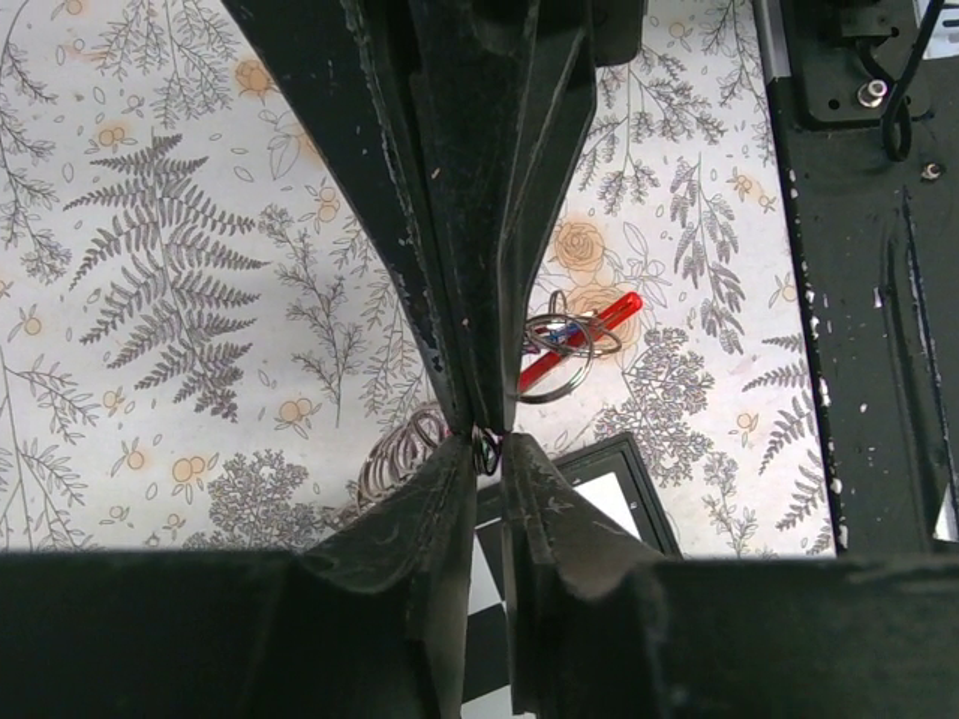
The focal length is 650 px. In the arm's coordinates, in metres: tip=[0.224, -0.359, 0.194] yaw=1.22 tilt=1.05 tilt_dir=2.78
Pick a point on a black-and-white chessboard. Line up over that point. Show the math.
Black-and-white chessboard: pixel (606, 472)
Where the gripper would land: (482, 465)
Gap right in the picture ≈ 0.059 m
Gap up in the picture ≈ -0.004 m
Picture right, in the arm's axes = (cos(yaw), sin(yaw)) = (cos(1.22), sin(1.22)) = (0.344, 0.939)
Picture up, in the arm's axes = (-sin(yaw), cos(yaw)) = (-0.939, 0.344)
Move = gap right · picture right + gap up · picture up = 0.059 · (0.344, 0.939) + (-0.004) · (-0.939, 0.344) = (0.024, 0.054) m
Goal = tip + move = (0.224, -0.359) + (0.024, 0.054) = (0.248, -0.305) m
Distance to move = √(0.024² + 0.054²) = 0.059 m
Lined up to begin with (within 0.02 m)? 0.059 ≥ 0.02, so no
